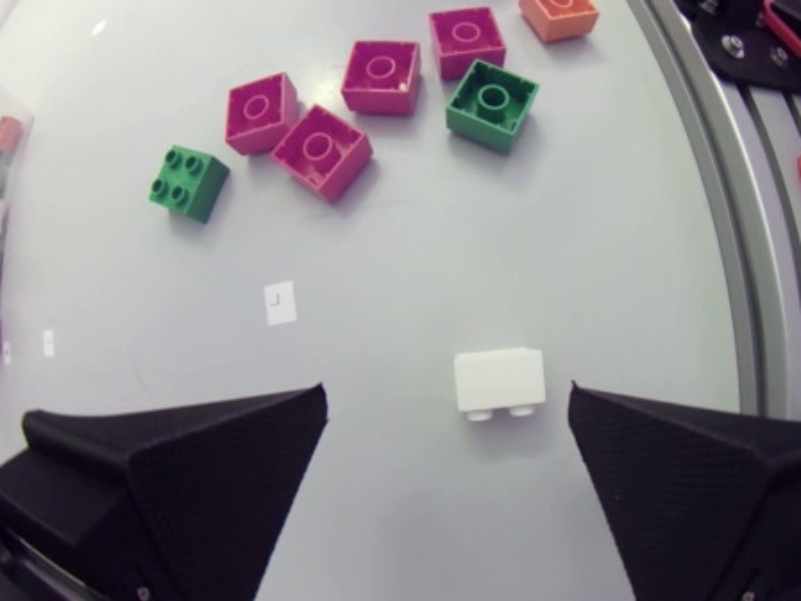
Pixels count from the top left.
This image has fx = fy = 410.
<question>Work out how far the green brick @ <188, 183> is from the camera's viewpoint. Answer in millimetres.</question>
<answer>about 162 millimetres</answer>
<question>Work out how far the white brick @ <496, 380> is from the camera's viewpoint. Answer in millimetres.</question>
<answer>about 141 millimetres</answer>
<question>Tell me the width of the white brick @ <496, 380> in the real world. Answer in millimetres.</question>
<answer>about 21 millimetres</answer>
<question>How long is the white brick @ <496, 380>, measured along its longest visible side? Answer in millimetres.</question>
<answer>about 31 millimetres</answer>
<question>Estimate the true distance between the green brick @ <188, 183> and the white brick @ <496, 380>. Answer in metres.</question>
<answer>about 0.166 metres</answer>
